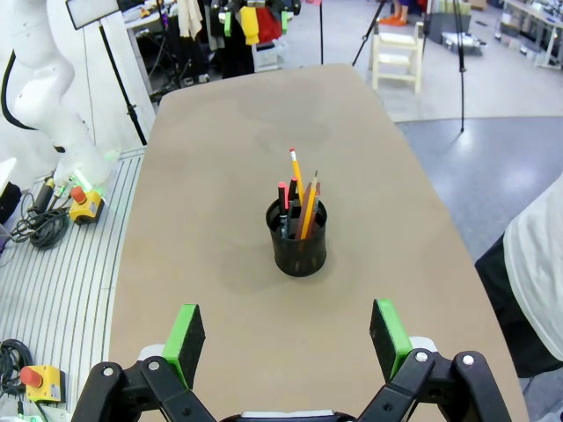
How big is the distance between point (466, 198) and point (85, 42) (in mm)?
2409

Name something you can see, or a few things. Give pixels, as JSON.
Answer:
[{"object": "yellow pencil-like pen", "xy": [299, 180]}, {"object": "pen holder", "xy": [299, 238]}]

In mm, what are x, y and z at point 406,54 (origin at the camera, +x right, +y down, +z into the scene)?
(1353, -1791, 2967)

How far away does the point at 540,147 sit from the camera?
6.461ft

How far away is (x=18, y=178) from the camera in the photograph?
1509 millimetres

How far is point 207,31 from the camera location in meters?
1.70

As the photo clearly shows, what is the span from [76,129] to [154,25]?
123.42 inches

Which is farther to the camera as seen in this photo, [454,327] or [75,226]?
[75,226]

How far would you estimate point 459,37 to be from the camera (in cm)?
167.4

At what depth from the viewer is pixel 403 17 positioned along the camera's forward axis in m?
3.72

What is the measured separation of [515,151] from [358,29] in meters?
2.62

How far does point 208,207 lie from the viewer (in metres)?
0.59

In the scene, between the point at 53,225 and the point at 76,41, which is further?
the point at 76,41

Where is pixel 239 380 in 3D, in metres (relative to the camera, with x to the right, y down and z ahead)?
(-0.056, 0.215, 0.389)

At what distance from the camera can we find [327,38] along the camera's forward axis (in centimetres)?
336.1

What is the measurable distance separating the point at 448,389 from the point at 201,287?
44.2 centimetres

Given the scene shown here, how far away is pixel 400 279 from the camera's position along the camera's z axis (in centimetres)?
45.8

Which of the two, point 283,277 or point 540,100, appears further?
point 540,100
